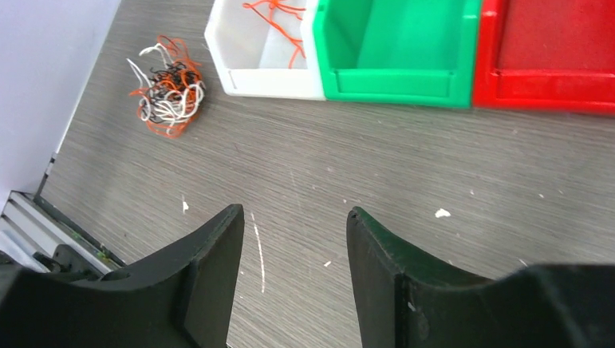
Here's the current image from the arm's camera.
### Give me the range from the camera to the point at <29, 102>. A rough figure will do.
Roughly 58 cm

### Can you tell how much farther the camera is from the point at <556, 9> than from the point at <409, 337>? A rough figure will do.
Roughly 20 cm

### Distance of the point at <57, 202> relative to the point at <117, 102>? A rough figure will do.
Roughly 19 cm

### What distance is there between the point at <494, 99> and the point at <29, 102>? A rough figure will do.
Roughly 70 cm

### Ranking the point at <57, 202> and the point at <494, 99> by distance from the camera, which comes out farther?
The point at <57, 202>

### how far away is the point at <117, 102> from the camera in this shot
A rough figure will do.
Roughly 51 cm

